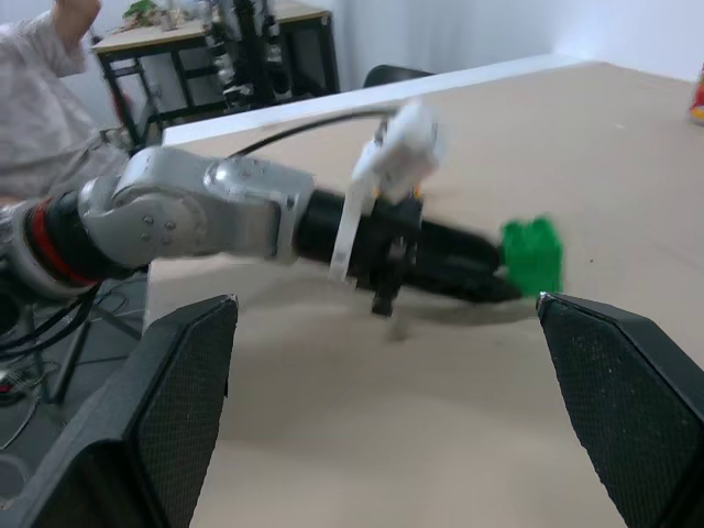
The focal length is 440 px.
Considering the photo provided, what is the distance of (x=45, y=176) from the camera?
0.983 meters

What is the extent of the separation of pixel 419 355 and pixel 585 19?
2.692 ft

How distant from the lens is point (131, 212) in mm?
239

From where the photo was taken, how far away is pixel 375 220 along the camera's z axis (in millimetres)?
247

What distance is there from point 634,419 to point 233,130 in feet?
2.372

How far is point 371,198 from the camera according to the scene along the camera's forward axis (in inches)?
9.60

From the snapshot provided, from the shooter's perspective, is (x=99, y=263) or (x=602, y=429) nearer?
(x=602, y=429)

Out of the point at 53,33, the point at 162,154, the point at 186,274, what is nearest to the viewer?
the point at 162,154

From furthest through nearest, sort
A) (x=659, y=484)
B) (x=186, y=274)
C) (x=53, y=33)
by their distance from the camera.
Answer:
1. (x=53, y=33)
2. (x=186, y=274)
3. (x=659, y=484)

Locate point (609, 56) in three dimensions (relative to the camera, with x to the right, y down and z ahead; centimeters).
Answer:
(45.9, -36.4, 76.2)

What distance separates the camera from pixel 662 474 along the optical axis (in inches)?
2.49

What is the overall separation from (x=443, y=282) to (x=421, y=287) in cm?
1.5

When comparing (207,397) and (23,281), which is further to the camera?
(23,281)

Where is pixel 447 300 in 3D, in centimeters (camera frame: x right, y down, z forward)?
(6.7, 2.5, 29.6)

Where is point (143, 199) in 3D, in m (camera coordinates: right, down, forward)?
(-0.111, -0.035, 0.236)

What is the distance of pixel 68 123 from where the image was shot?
0.999 meters

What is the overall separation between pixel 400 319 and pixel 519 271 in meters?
0.080

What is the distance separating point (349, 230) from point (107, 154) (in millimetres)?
1024

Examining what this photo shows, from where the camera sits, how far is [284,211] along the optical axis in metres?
0.256

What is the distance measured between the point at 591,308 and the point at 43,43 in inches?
49.47

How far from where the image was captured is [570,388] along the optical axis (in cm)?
8.9

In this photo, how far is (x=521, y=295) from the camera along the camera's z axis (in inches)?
11.03

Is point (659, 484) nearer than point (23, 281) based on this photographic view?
Yes
